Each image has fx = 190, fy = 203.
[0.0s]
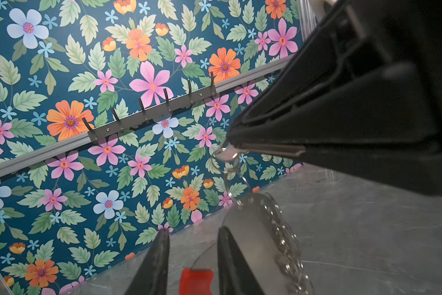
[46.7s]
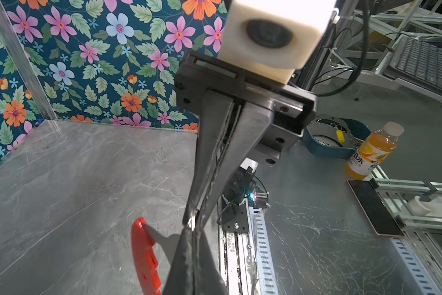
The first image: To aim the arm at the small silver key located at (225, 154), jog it 1.8 cm right and 2.6 cm up.
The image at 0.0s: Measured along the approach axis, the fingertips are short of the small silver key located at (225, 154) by 3.0 cm.
